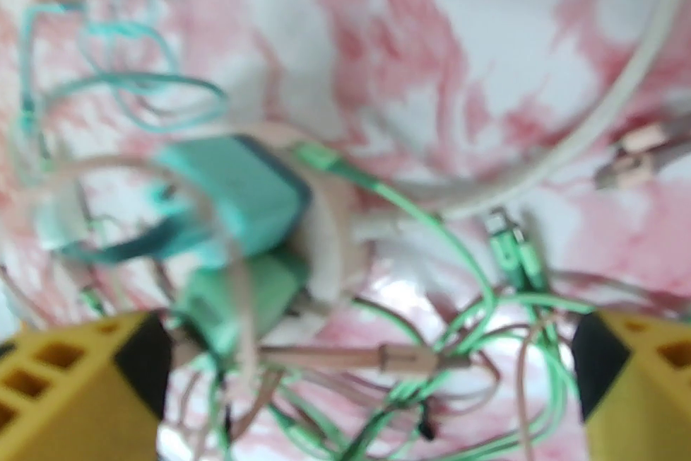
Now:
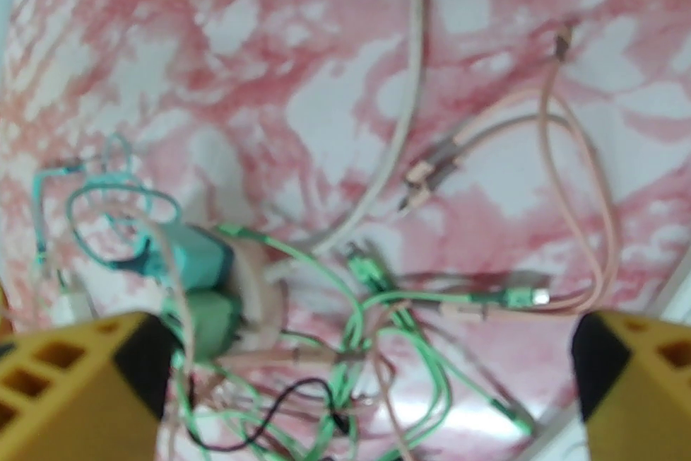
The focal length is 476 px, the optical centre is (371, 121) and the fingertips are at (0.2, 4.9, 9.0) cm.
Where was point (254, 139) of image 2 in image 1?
[367, 9]
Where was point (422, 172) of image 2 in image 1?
[649, 141]
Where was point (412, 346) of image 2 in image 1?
[541, 361]
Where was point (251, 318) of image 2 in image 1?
[322, 296]
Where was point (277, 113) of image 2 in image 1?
out of view
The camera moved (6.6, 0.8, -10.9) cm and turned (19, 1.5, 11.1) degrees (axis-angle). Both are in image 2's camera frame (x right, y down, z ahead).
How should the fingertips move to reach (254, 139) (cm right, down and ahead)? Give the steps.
Match in image 1: (367, 9)
Lens distortion: small
Corrected for the turn = (367, 9) rotated by (-19, -1.5, -11.1) degrees = (349, 172)
Disparity in x = 349 − 254 = 95 px
Pixels from centre = 349 − 371 = -22 px
Depth = (focal length × move right − pixels from centre × move ahead) / disparity = (476 × 6.6 − (-22) × (-10.9)) / 95 = (3141.6 − 239.8) / 95 = 2901.8 / 95 = 30.5 cm
Right of the camera ≈ -7.7 cm
Down from the camera ≈ 1.2 cm
Offset = (right, down, depth) − fingertips = (-7.7, 1.2, 30.5) − (0.2, 4.9, 9.0) = (-7.9, -3.7, 21.5) cm
Between the fingers? no
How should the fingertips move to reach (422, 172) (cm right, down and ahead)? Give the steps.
Match in image 1: (649, 141)
Lens distortion: too large to triangulate
Depth by eye ≈ 24.0 cm
Right of the camera = (x − centre x) × depth / focal length = (422 − 371) × 24.0 / 476 = 2.6 cm
Down from the camera = (y − centre y) × depth / focal length = (172 − 121) × 24.0 / 476 = 2.6 cm
Offset = (right, down, depth) − fingertips = (2.6, 2.6, 24.0) − (0.2, 4.9, 9.0) = (2.4, -2.3, 15.0) cm
Between the fingers? no
